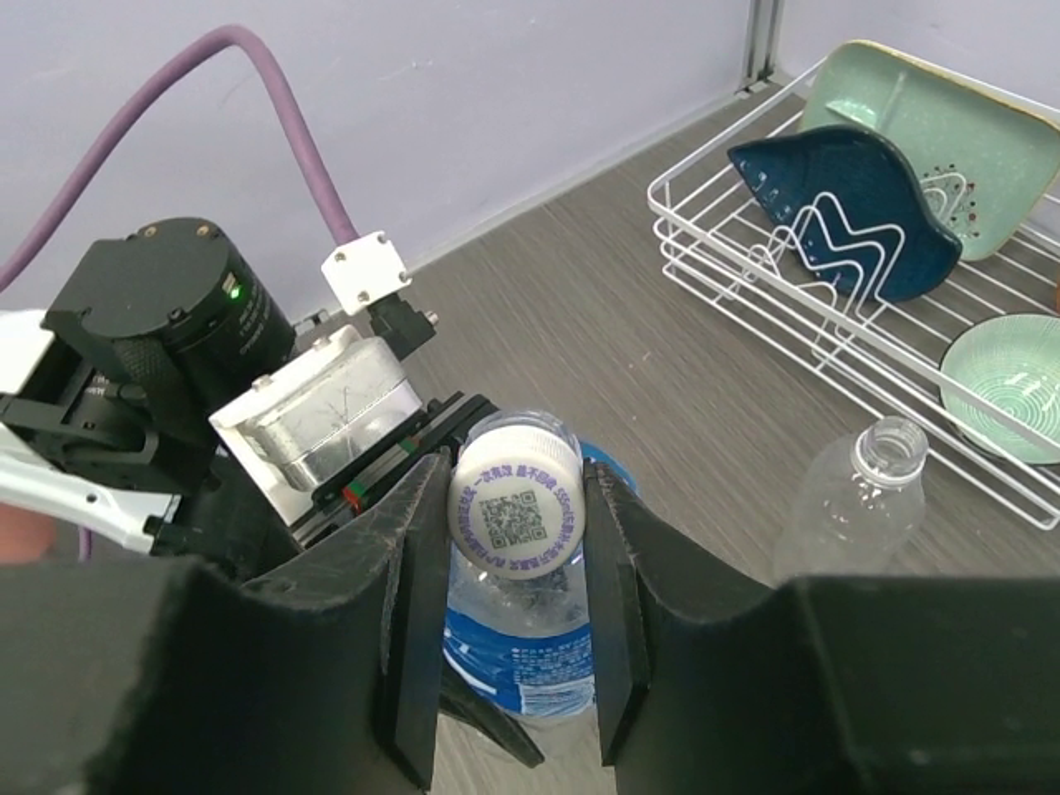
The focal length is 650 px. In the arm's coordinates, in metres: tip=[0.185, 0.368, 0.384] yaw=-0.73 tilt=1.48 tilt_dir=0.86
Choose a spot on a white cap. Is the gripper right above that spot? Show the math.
White cap: pixel (517, 505)
Where the gripper would land: (520, 474)
Offset right in the picture ≈ 0.002 m
Offset up in the picture ≈ -0.014 m
Picture right, in the arm's axes = (cos(yaw), sin(yaw)) = (cos(-0.73), sin(-0.73)) = (0.745, -0.667)
Picture up, in the arm's axes = (-sin(yaw), cos(yaw)) = (0.667, 0.745)
Move = offset right · picture right + offset up · picture up = 0.002 · (0.745, -0.667) + (-0.014) · (0.667, 0.745) = (-0.008, -0.012) m
Goal = tip + move = (0.185, 0.368) + (-0.008, -0.012) = (0.177, 0.356) m
Distance to move = √((-0.008)² + (-0.012)²) = 0.014 m
Lined up (within 0.02 m)? 0.014 < 0.02, so yes
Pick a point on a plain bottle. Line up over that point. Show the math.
Plain bottle: pixel (862, 499)
Where the gripper would land: (520, 474)
Offset right in the picture ≈ 0.140 m
Offset up in the picture ≈ 0.074 m (measured parallel to the ground, though from here the point appears below the landing spot)
Picture right, in the arm's axes = (cos(yaw), sin(yaw)) = (cos(-0.73), sin(-0.73)) = (0.745, -0.667)
Picture up, in the arm's axes = (-sin(yaw), cos(yaw)) = (0.667, 0.745)
Move = offset right · picture right + offset up · picture up = 0.140 · (0.745, -0.667) + 0.074 · (0.667, 0.745) = (0.154, -0.038) m
Goal = tip + move = (0.185, 0.368) + (0.154, -0.038) = (0.339, 0.330) m
Distance to move = √(0.154² + (-0.038)²) = 0.159 m
Already lined up (within 0.02 m)? 0.159 ≥ 0.02, so no
